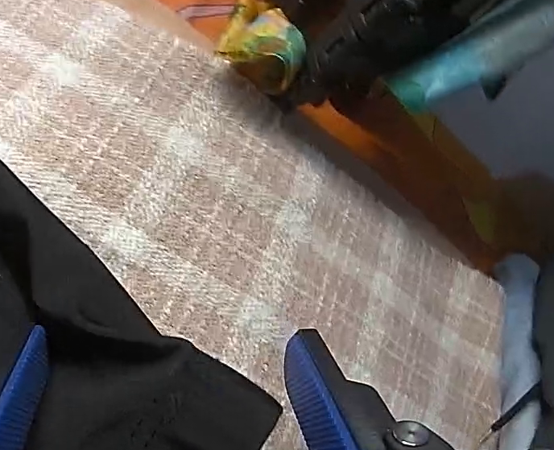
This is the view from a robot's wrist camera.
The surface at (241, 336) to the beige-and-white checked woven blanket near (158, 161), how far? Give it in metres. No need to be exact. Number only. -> 0.06
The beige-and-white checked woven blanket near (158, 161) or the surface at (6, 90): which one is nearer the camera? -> surface at (6, 90)
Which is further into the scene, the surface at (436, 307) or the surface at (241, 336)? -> surface at (436, 307)
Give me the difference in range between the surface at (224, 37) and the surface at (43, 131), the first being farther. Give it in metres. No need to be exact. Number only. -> 0.06
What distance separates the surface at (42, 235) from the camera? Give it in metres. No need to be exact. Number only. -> 0.11
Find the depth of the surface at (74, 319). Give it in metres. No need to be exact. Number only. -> 0.11
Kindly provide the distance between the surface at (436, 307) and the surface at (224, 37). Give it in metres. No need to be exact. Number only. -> 0.14
